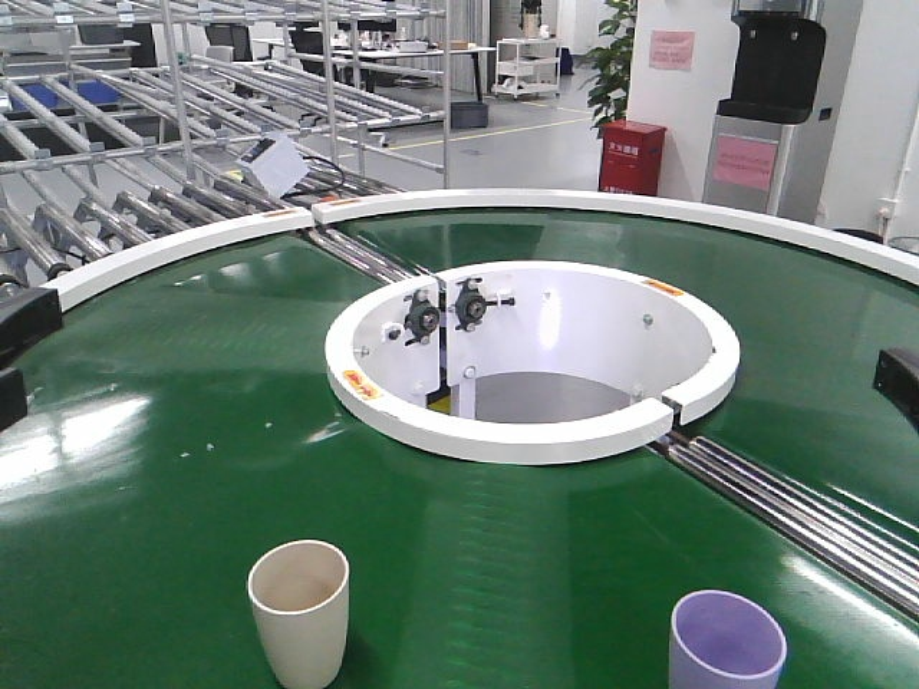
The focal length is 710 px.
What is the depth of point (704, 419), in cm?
95.2
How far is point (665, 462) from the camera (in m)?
0.88
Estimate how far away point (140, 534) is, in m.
0.76
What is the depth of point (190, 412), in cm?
97.6
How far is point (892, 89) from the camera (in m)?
3.05
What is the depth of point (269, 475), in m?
0.85
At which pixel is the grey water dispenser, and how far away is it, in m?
(771, 148), 3.284 m
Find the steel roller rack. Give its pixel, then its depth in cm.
(173, 115), 238.0 cm
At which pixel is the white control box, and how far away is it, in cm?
(276, 168), 207.8 cm
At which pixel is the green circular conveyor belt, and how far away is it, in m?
(164, 434), 0.936 m
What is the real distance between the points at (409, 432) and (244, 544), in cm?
23.4
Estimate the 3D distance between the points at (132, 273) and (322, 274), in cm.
36.5
